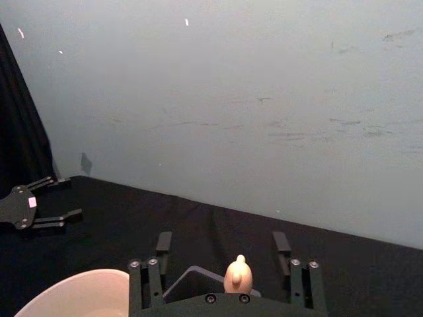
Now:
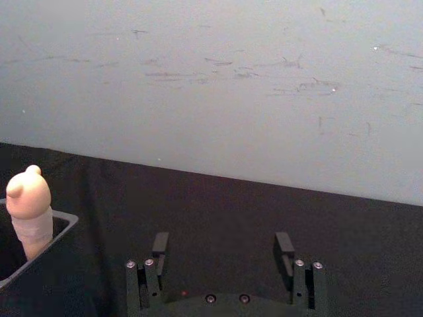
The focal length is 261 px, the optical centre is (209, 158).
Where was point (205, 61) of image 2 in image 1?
[331, 121]
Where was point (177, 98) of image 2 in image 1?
[299, 155]
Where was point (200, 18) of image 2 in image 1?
[326, 83]
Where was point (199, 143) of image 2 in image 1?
[322, 198]
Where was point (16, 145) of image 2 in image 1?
[152, 192]
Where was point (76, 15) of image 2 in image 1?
[209, 89]
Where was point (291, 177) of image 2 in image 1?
out of view
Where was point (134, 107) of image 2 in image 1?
[256, 163]
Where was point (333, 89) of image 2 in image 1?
out of view
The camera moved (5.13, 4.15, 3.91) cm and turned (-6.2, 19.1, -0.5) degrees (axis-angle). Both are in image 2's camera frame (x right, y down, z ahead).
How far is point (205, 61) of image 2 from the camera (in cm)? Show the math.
In image 1: (331, 121)
Lens distortion: small
With the camera's turn undone = (331, 121) rotated by (6.2, -19.1, 0.5) degrees = (238, 97)
Disparity in y = 97 - 61 = 36 px
Pixels from centre = 97 - 158 = -61 px
Depth = (focal length · move down - pixels from centre · move ahead) / disparity = (261 · 4.15 - (-61) · 3.91) / 36 = (1083.15 - (-238.51)) / 36 = 1321.66 / 36 = 36.7 cm
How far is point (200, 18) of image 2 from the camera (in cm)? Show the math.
In image 1: (326, 83)
Lens distortion: small
With the camera's turn undone = (326, 83) rotated by (6.2, -19.1, 0.5) degrees = (235, 60)
Disparity in y = 60 - 18 = 42 px
Pixels from centre = 60 - 158 = -98 px
Depth = (focal length · move down - pixels from centre · move ahead) / disparity = (261 · 4.15 - (-98) · 3.91) / 42 = (1083.15 - (-383.18)) / 42 = 1466.33 / 42 = 34.9 cm
